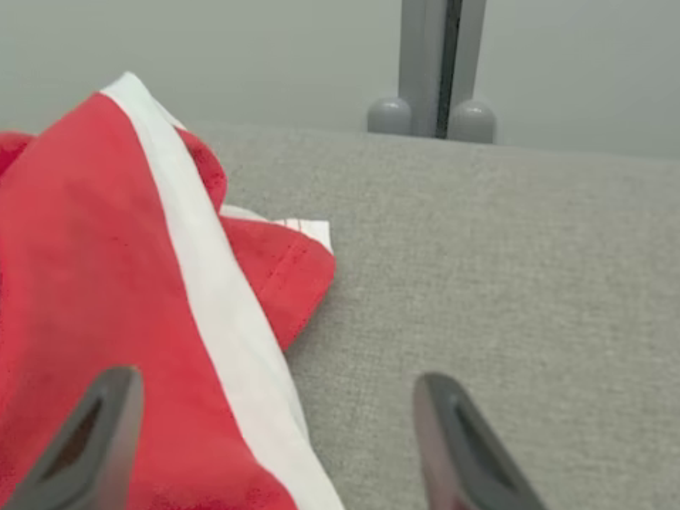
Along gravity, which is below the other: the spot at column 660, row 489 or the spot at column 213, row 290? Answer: the spot at column 660, row 489
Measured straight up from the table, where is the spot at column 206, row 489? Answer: 4.2 centimeters
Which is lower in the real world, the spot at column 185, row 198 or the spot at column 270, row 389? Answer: the spot at column 270, row 389
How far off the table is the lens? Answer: 15.3 centimeters
